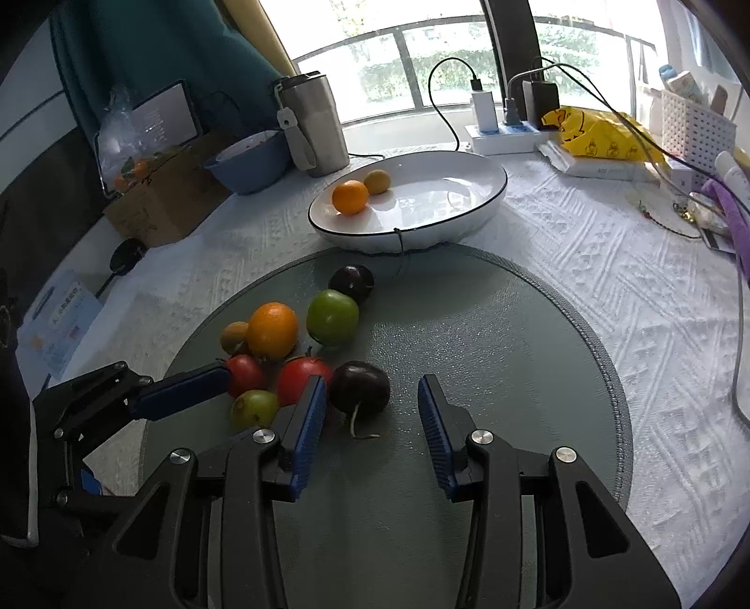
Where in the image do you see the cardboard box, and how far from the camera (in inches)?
column 159, row 206, 14.0 in

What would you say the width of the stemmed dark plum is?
1.1 in

